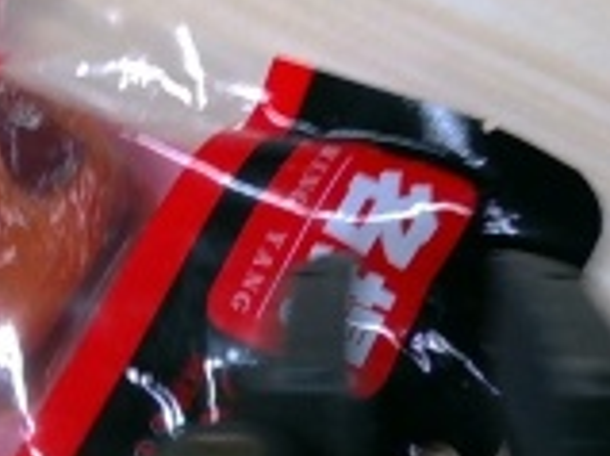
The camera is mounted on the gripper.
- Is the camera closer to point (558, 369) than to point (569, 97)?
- Yes
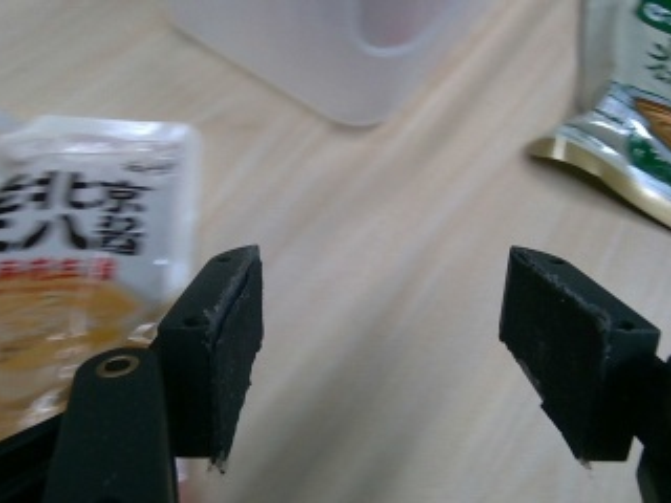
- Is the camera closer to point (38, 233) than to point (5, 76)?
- Yes
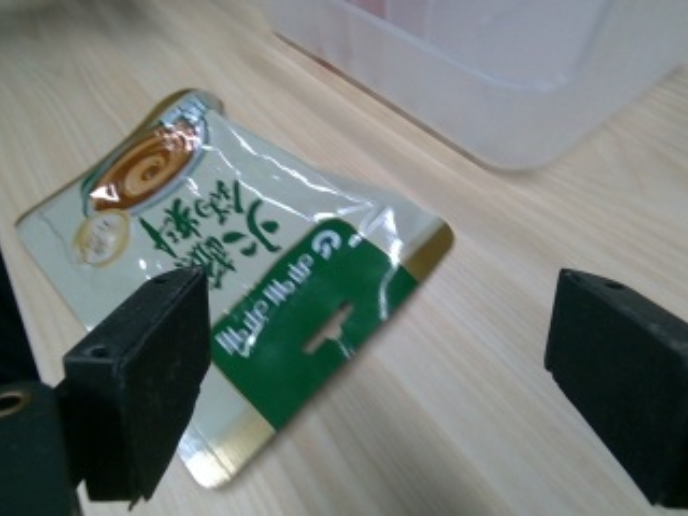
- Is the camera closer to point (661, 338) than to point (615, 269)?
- Yes
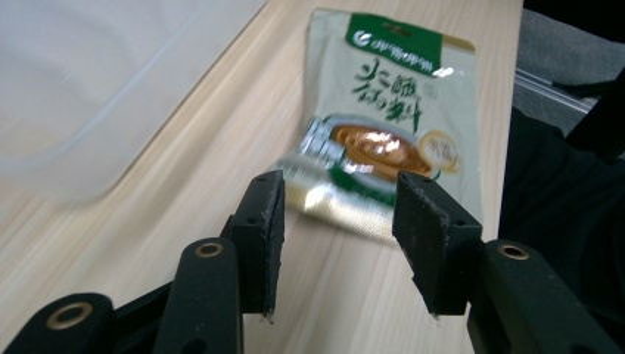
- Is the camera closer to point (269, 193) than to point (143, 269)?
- Yes
